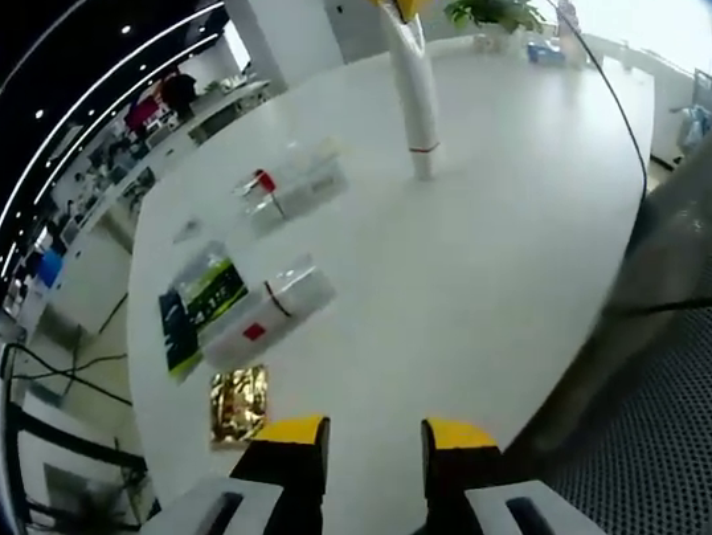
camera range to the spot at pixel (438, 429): 88 mm.
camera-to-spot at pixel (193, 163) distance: 713 mm.
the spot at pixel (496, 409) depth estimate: 129 mm.
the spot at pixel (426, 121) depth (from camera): 225 mm.
